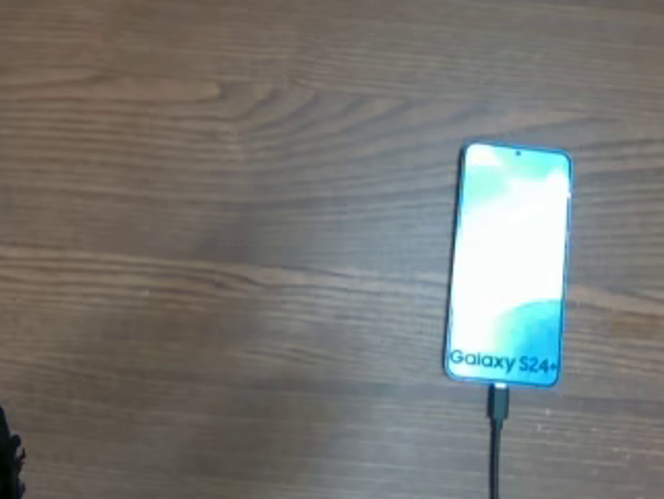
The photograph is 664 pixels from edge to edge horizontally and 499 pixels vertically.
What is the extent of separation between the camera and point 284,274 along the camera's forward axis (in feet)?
1.466

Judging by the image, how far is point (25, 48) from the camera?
1.500 ft

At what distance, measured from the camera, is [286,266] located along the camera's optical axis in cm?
44.7

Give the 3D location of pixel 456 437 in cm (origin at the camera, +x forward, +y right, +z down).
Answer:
(44.0, 8.0, 12.1)

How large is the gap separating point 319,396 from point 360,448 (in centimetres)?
4.2

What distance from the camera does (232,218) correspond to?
0.449 m

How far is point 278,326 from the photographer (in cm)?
44.4

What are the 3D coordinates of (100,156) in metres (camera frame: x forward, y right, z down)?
(0.451, -0.155, -0.063)

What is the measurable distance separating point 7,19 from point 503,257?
0.376 meters

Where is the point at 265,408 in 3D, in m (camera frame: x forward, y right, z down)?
(0.439, -0.042, 0.102)

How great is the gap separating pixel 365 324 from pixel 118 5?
27.8cm

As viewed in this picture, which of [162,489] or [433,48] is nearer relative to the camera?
[162,489]

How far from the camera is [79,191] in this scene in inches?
17.67

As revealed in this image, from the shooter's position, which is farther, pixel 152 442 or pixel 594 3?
pixel 594 3

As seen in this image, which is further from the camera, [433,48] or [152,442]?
[433,48]

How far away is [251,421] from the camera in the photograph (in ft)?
1.439

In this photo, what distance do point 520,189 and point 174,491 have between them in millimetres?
296

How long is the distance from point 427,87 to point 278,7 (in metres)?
0.119

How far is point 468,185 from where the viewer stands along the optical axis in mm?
448

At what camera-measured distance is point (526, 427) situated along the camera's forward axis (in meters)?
0.442

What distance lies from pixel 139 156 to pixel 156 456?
194mm
